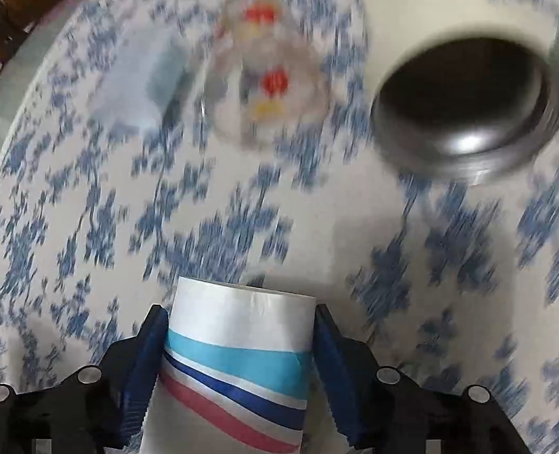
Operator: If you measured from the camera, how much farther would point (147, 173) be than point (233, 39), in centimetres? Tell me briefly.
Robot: 7.3 centimeters.
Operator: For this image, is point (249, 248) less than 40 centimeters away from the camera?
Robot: Yes.
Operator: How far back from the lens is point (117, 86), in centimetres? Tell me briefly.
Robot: Approximately 19.7 centimeters.
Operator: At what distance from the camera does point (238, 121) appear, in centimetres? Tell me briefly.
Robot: 20.7 centimeters.
